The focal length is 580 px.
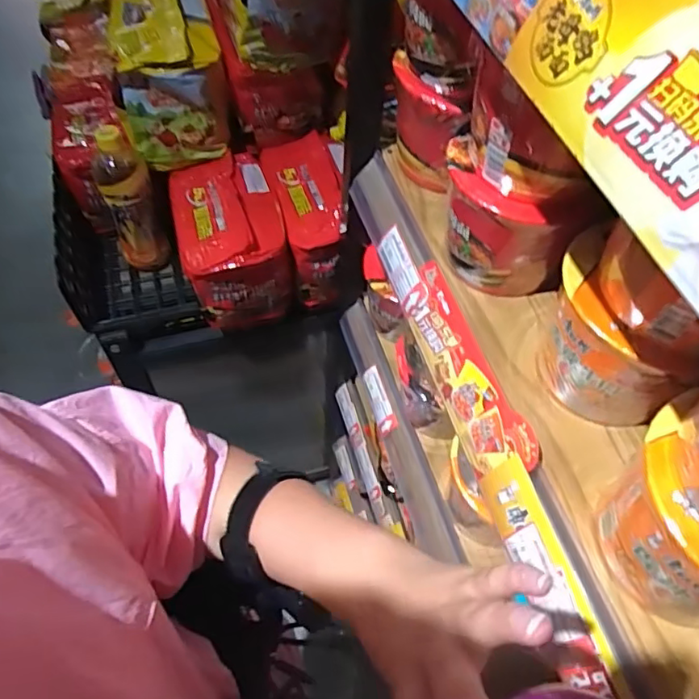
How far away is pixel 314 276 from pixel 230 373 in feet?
0.887

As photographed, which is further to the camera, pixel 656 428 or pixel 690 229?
pixel 656 428

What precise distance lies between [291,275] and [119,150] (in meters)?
0.264

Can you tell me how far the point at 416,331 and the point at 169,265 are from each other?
46.9 centimetres

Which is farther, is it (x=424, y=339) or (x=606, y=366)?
(x=424, y=339)

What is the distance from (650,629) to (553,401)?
0.550 feet

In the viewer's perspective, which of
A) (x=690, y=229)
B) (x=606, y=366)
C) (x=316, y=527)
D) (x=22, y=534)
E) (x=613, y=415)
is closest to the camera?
(x=690, y=229)

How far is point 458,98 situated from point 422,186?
101 millimetres

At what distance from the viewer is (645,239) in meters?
0.229

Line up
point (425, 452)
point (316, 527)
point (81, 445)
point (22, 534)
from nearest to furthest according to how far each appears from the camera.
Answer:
point (22, 534), point (81, 445), point (316, 527), point (425, 452)

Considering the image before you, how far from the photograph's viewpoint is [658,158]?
0.729ft

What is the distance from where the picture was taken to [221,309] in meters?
0.775

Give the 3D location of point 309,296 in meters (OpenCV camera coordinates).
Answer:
(-0.057, -0.076, 0.828)

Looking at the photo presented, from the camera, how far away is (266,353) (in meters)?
0.929

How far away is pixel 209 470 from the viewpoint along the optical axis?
0.377 metres

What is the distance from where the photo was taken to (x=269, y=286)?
771mm

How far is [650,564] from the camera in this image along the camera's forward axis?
0.340m

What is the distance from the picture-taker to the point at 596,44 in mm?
247

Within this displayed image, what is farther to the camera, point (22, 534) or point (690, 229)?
point (22, 534)

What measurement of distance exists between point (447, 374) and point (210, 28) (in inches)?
22.28

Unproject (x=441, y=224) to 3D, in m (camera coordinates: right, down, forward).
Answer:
(0.089, -0.120, 0.557)

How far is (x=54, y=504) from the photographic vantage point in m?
0.259

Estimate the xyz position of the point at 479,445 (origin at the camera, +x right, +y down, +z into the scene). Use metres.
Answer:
(0.103, 0.077, 0.459)
